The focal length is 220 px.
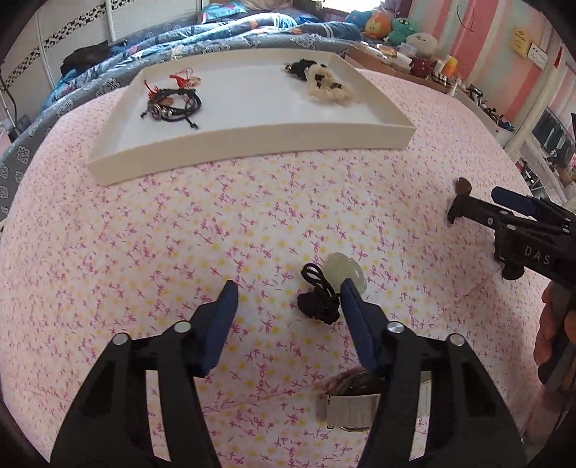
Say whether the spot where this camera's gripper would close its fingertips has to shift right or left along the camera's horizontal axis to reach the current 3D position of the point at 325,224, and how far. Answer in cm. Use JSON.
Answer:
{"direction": "right", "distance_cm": 2.8}

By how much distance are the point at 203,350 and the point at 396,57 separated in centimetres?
80.3

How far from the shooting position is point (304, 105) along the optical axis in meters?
0.24

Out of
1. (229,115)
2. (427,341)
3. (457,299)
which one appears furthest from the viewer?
(229,115)

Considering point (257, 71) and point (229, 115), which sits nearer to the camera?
point (229, 115)

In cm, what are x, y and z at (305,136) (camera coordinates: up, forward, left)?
(8.1, 18.1, -1.5)

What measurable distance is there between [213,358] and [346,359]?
85 mm

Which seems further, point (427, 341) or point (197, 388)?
point (197, 388)

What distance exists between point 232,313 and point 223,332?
0.02 meters

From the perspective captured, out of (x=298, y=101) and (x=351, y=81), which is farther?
(x=351, y=81)

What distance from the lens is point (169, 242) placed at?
0.14 metres

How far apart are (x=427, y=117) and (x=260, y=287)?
0.38m

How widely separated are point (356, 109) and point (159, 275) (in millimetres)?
287

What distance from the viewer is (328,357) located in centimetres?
11.7

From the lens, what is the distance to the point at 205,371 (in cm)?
6.2

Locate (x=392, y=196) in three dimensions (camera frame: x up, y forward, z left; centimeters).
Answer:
(3.0, 18.5, -9.5)

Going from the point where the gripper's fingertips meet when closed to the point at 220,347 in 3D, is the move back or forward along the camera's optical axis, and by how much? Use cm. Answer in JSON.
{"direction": "back", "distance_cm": 5.0}

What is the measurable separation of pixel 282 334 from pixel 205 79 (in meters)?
0.34

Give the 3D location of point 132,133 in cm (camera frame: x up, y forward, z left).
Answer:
(11.2, 19.4, 18.1)

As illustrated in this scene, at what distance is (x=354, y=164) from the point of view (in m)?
0.20

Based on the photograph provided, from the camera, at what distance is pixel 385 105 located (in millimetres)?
230

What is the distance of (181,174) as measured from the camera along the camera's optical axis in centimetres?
17.2

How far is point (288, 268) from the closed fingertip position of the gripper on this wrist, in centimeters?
1.6

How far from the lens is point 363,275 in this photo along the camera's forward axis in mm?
146

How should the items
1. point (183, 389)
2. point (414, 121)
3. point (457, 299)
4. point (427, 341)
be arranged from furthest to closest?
point (414, 121) → point (457, 299) → point (427, 341) → point (183, 389)

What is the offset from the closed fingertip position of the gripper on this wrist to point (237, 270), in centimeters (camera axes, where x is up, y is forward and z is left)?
(0.9, 0.8, 3.2)

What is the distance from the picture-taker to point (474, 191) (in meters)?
0.21
